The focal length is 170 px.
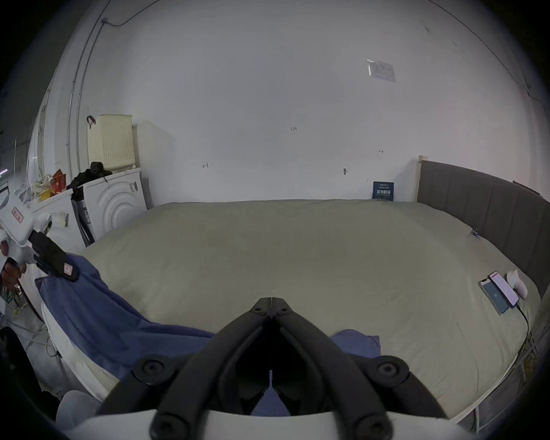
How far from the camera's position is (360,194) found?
1098mm

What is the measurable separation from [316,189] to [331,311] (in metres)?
0.933

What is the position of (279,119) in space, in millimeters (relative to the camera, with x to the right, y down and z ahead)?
(29, -653, 981)

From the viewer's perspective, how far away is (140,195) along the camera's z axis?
1.101 metres

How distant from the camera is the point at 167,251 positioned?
1.707 ft

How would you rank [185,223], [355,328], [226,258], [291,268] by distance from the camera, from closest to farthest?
1. [355,328]
2. [291,268]
3. [226,258]
4. [185,223]

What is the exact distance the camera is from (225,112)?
0.989 metres

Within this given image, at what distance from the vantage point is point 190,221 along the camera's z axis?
2.605 feet

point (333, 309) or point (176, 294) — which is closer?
point (333, 309)

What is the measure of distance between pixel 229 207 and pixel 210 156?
1.439 ft

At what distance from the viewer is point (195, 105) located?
975 mm

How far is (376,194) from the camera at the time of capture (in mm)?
1080

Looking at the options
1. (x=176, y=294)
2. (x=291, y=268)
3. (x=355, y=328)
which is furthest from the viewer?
(x=291, y=268)

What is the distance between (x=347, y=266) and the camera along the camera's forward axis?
0.418 m

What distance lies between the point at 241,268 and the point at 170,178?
46.35 inches

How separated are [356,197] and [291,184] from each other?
1.545ft

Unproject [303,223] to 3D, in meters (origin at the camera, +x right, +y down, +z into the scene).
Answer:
(0.119, 0.015, 0.702)

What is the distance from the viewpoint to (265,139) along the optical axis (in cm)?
103.9

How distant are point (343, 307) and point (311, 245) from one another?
0.257 metres

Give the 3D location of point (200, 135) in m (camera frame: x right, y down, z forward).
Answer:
(-0.537, -0.614, 1.059)

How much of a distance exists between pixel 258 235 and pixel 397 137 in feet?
3.822

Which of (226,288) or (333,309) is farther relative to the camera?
(226,288)

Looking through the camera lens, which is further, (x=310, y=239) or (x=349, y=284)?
(x=310, y=239)
